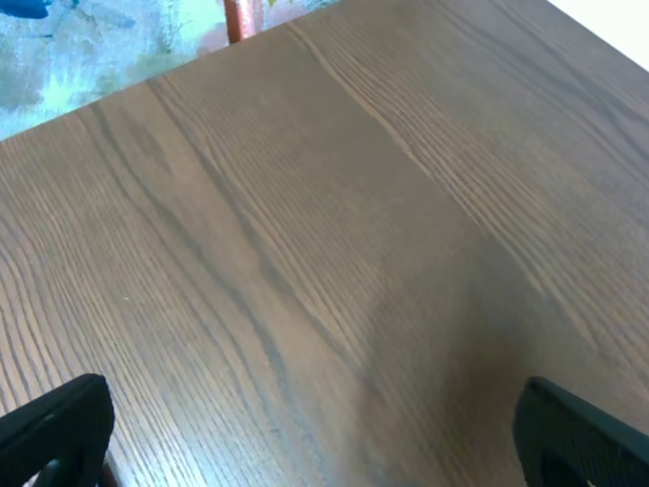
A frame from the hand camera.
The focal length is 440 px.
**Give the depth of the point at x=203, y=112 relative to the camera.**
Approximately 49.6 cm.

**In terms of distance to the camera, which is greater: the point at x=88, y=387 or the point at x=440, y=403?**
The point at x=440, y=403.

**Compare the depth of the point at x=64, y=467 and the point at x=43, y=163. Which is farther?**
The point at x=43, y=163.

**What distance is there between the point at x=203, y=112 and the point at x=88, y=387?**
Approximately 45.5 cm.

